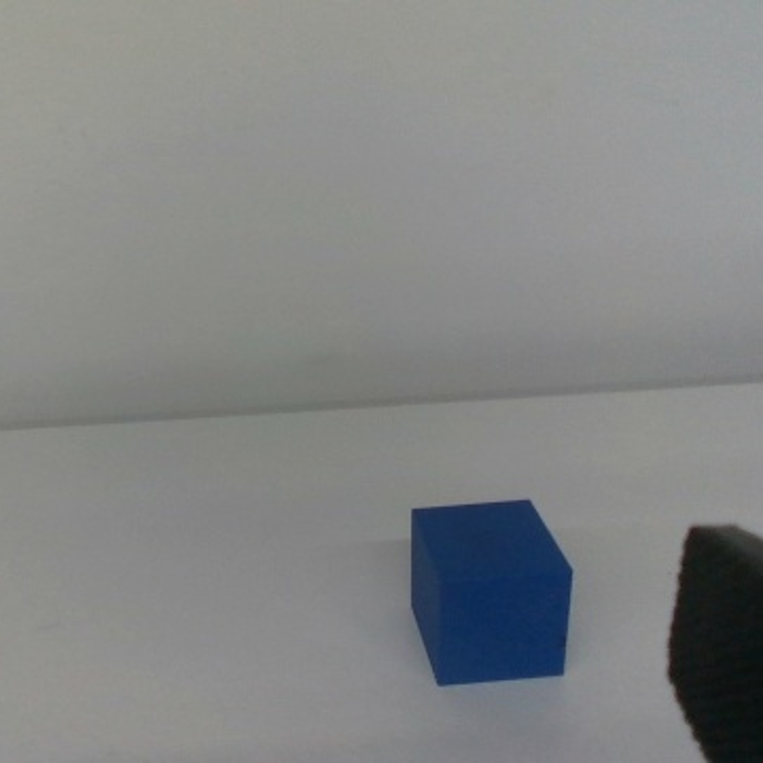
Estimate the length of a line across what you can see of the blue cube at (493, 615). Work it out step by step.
True size ≈ 6.9 cm
Edges: (484, 502), (499, 678)
Size in pixels = √((499 - 484)² + (678 - 502)²) = 177 px
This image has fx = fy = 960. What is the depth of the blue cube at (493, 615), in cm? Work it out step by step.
Distance from the camera = focal length × true size / size in pixels = 960 × 6.9 / 177 = 37.4 cm
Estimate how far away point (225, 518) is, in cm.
49.4
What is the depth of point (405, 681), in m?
0.380
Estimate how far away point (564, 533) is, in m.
0.466
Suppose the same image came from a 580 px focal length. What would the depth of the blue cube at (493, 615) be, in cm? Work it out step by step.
Distance from the camera = focal length × true size / size in pixels = 580 × 6.9 / 177 = 22.6 cm
